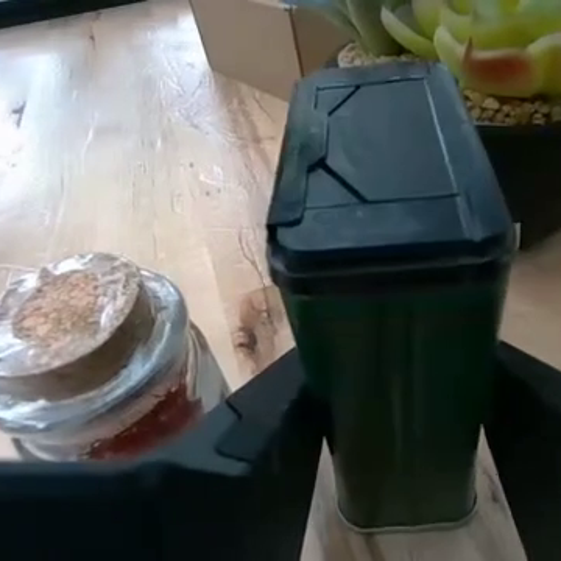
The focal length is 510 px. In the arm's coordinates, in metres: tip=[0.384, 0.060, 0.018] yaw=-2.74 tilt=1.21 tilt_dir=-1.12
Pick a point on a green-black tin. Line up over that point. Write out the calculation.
Green-black tin: pixel (390, 296)
Spot straight below the gripper: (406, 366)
Gap right in the image ~ -0.001 m
Gap up in the image ~ -0.021 m (as if seen from straight overhead; perspective puts the point's pixel above the landing spot)
Image right, in the arm's axes = (cos(yaw), sin(yaw)) = (cos(-2.74), sin(-2.74)) = (-0.920, -0.391)
Image up, in the arm's axes = (-sin(yaw), cos(yaw)) = (0.391, -0.920)
Move = gap right * image right + gap up * image up = -0.001 * (-0.920, -0.391) + (-0.021) * (0.391, -0.920) = (-0.007, 0.020) m
Target = tip + move = (0.384, 0.060) + (-0.007, 0.020) = (0.377, 0.080) m
Length of the move = sqrt((-0.007)**2 + 0.020**2) = 0.021 m
Lined up to begin with (within 0.02 m)? 0.021 >= 0.02, so no
